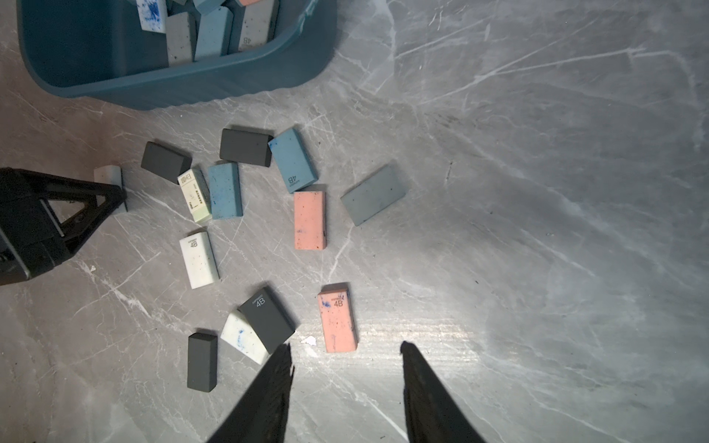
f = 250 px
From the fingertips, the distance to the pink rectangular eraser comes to 10.6 centimeters.
